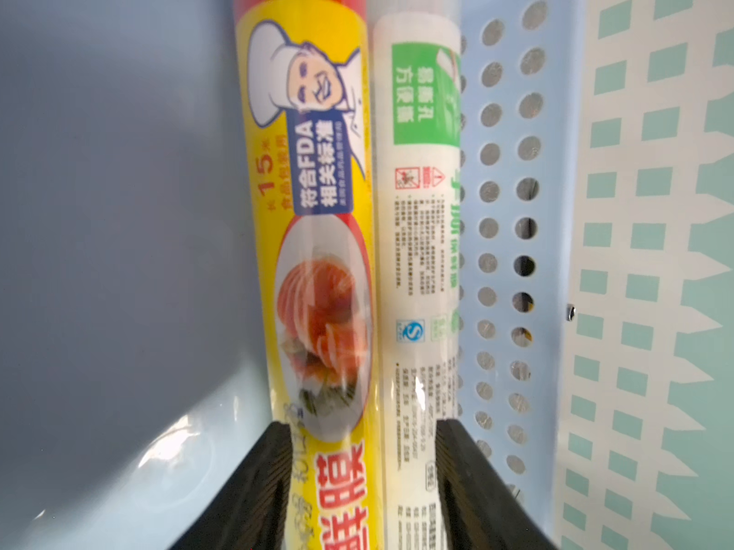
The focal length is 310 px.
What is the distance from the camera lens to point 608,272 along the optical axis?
16.13 inches

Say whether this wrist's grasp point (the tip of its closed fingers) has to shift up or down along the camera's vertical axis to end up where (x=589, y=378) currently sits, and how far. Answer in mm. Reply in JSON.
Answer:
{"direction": "down", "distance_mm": 89}

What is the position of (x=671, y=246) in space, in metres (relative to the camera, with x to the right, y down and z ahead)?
(0.350, -0.031, 0.364)

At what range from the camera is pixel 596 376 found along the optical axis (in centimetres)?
44.0

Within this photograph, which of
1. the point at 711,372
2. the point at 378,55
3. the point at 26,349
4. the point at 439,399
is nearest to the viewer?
the point at 26,349

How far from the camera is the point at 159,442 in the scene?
0.099 metres

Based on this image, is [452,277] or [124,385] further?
[452,277]

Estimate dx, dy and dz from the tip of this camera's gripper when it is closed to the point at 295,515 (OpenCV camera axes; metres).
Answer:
(-0.023, 0.032, 0.015)

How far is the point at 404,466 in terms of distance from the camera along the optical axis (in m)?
0.139

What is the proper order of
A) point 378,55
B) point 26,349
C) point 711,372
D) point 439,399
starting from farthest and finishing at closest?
point 711,372, point 439,399, point 378,55, point 26,349

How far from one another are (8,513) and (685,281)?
53.7 cm

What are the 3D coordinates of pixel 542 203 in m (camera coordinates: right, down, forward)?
(0.074, -0.029, 0.132)

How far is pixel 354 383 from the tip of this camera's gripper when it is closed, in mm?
17

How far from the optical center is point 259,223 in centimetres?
10.0

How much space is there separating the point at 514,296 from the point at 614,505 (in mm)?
508

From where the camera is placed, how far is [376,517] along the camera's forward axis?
0.403 feet

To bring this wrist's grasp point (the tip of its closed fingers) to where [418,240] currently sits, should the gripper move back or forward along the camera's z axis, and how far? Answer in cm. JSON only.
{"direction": "forward", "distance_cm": 2.6}

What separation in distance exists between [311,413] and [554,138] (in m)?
0.136

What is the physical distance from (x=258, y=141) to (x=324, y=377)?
0.074 meters

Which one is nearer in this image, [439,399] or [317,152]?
[317,152]

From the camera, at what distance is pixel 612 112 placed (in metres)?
0.380

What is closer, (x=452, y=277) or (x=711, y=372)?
(x=452, y=277)

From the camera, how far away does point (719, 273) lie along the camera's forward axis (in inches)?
13.46

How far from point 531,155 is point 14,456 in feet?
0.627

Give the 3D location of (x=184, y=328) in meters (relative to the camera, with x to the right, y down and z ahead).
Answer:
(-0.061, 0.017, 0.101)

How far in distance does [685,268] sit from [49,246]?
52.5cm

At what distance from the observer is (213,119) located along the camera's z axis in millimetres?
100
